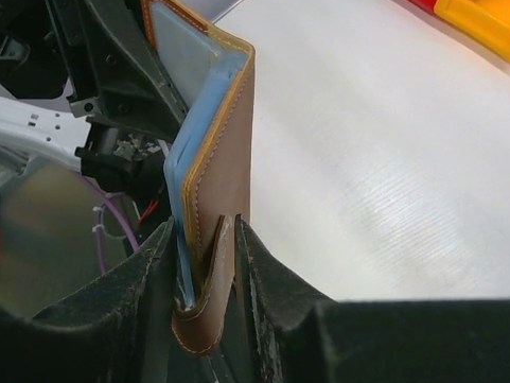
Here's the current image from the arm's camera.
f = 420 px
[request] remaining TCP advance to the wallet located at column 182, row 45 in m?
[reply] Around 0.083m.
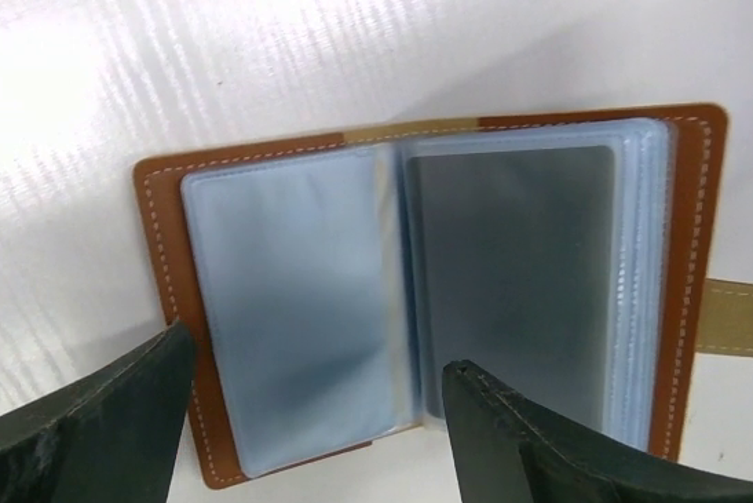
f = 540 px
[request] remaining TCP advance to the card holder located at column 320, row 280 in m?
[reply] Around 0.027m.
